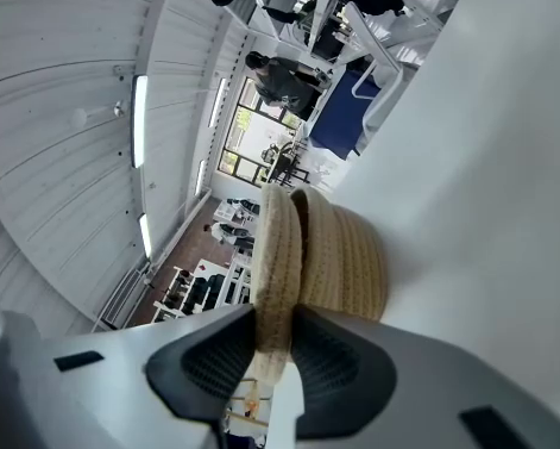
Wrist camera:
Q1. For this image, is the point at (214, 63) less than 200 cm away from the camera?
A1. Nope

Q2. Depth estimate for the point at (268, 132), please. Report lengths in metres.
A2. 4.524

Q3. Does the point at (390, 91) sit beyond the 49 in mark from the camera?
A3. Nope

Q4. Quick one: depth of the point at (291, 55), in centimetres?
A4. 349.0

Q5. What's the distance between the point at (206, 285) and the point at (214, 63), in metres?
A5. 4.854

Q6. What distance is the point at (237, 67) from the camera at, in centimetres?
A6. 382.7

